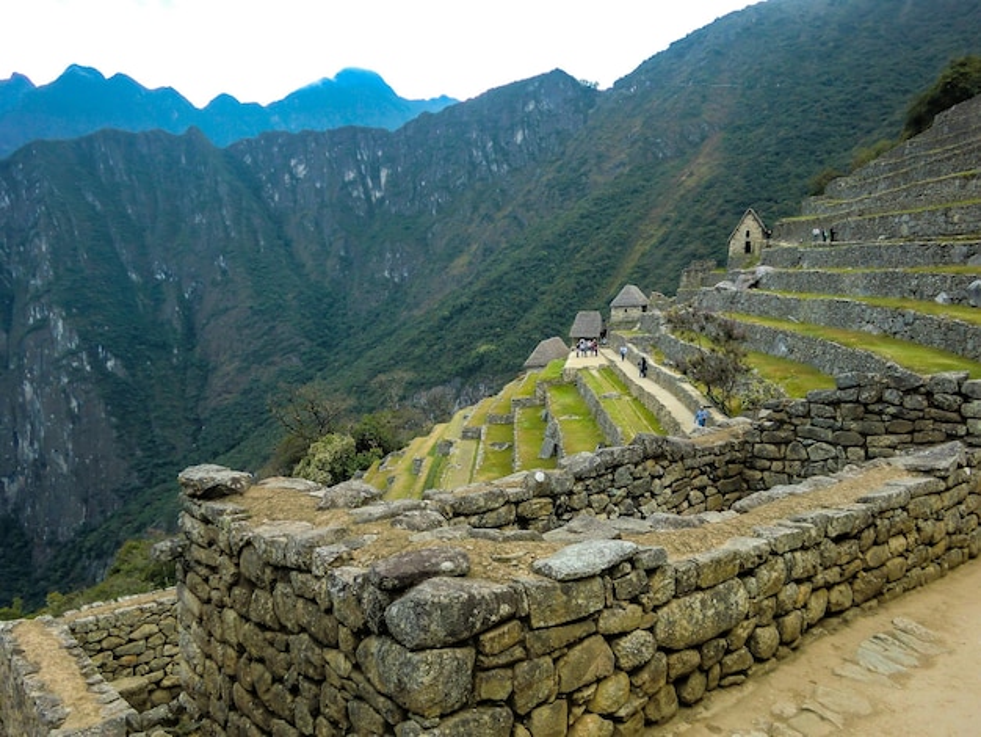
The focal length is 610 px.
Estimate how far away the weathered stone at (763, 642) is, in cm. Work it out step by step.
Opposite edges: (765, 625), (765, 660)
Physical size ≈ 23.4 cm
Apparent size = 660 − 625 = 35 px
Depth = focal length × physical size ÷ apparent size = 610 × 23.4 ÷ 35 = 407.8 cm
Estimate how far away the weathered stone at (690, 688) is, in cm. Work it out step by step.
Opposite edges: (692, 673), (691, 705)
Physical size ≈ 20.0 cm
Apparent size = √((692 − 691)² + (705 − 673)²) = 32 px
Depth = focal length × physical size ÷ apparent size = 610 × 20.0 ÷ 32 = 381.2 cm
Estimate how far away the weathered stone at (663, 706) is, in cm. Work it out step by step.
Opposite edges: (665, 685), (664, 722)
Physical size ≈ 22.4 cm
Apparent size = √((665 − 664)² + (722 − 685)²) = 37 px
Depth = focal length × physical size ÷ apparent size = 610 × 22.4 ÷ 37 = 369.3 cm
